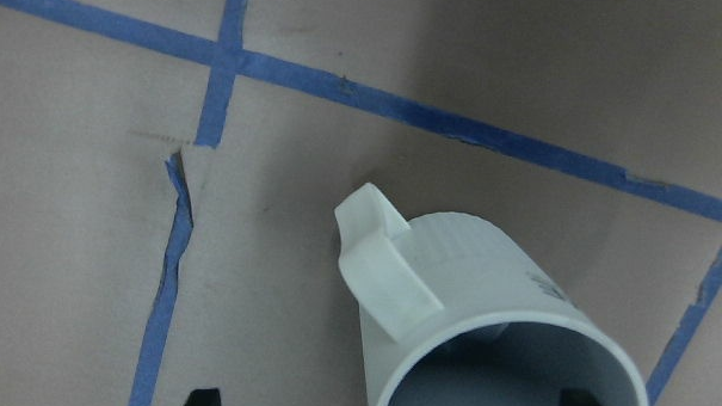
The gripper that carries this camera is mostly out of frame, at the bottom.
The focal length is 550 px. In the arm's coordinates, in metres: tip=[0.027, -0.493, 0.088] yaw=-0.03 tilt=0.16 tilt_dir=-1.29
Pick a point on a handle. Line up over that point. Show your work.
Handle: pixel (386, 285)
Spot straight below the gripper: (386, 402)
Offset right in the picture ≈ 0.002 m
Offset up in the picture ≈ 0.032 m
Picture right, in the arm's axes = (cos(yaw), sin(yaw)) = (cos(-0.03), sin(-0.03)) = (1.000, -0.030)
Picture up, in the arm's axes = (-sin(yaw), cos(yaw)) = (0.030, 1.000)
Move = offset right × picture right + offset up × picture up = 0.002 × (1.000, -0.030) + 0.032 × (0.030, 1.000) = (0.003, 0.032) m
Goal = tip + move = (0.027, -0.493) + (0.003, 0.032) = (0.030, -0.461) m
Distance to move = √(0.003² + 0.032²) = 0.032 m
Lined up before moving (within 0.02 m)? 0.032 ≥ 0.02, so no
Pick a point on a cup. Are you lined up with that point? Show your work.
Cup: pixel (474, 339)
Spot straight below the gripper: (386, 402)
Offset right in the picture ≈ 0.050 m
Offset up in the picture ≈ -0.028 m (measured in the arm's xy plane; from this camera angle, the point appears above the landing spot)
Picture right, in the arm's axes = (cos(yaw), sin(yaw)) = (cos(-0.03), sin(-0.03)) = (1.000, -0.030)
Picture up, in the arm's axes = (-sin(yaw), cos(yaw)) = (0.030, 1.000)
Move = offset right × picture right + offset up × picture up = 0.050 × (1.000, -0.030) + (-0.028) × (0.030, 1.000) = (0.049, -0.030) m
Goal = tip + move = (0.027, -0.493) + (0.049, -0.030) = (0.076, -0.523) m
Distance to move = √(0.049² + (-0.030)²) = 0.057 m
Lined up (within 0.02 m)? 0.057 ≥ 0.02, so no
